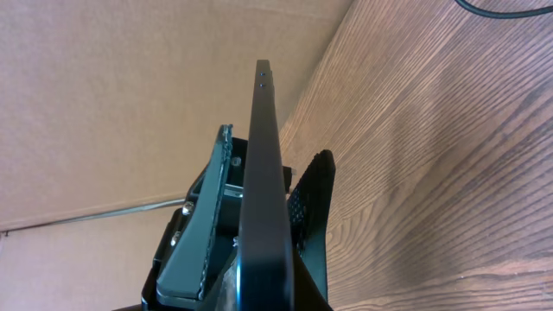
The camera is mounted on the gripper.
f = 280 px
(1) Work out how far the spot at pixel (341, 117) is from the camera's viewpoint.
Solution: 461 millimeters
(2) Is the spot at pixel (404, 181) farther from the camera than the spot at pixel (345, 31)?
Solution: No
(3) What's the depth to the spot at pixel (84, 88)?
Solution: 381 millimeters
